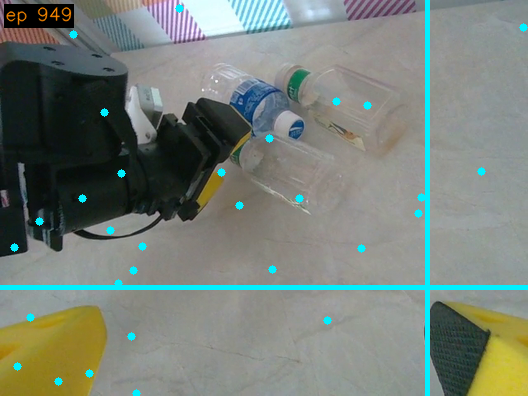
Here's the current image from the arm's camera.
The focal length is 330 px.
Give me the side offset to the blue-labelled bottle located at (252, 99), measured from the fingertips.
left by 1.2 centimetres
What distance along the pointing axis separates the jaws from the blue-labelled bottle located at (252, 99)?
31.3 centimetres
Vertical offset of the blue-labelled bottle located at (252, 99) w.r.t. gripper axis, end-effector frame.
up by 1.2 centimetres
